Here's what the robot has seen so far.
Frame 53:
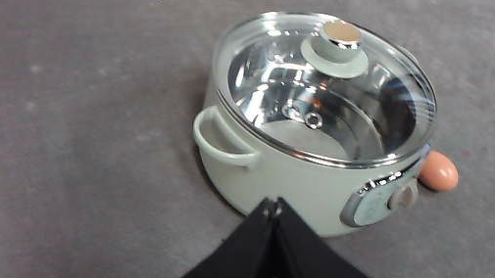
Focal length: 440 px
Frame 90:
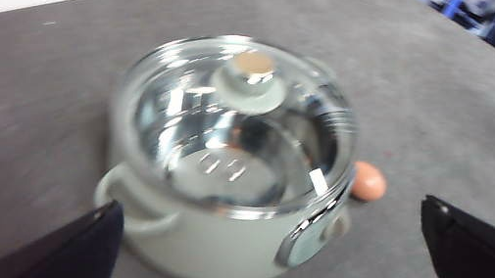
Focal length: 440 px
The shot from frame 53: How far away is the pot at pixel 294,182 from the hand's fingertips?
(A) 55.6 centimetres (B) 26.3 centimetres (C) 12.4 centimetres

(B) 26.3 centimetres

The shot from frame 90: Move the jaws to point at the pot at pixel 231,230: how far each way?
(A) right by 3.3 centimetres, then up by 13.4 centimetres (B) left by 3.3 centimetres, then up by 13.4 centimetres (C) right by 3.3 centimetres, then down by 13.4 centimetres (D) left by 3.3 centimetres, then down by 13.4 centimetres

(D) left by 3.3 centimetres, then down by 13.4 centimetres

